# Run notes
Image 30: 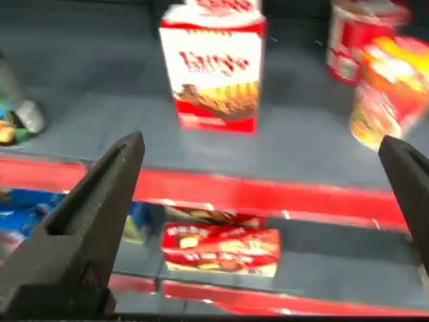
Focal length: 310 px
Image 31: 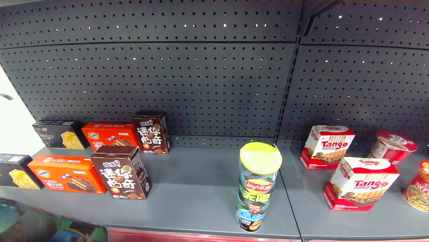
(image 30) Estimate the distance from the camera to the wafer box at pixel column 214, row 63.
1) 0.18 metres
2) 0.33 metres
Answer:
2
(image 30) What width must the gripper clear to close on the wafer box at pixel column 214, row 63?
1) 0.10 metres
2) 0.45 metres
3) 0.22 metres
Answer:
1
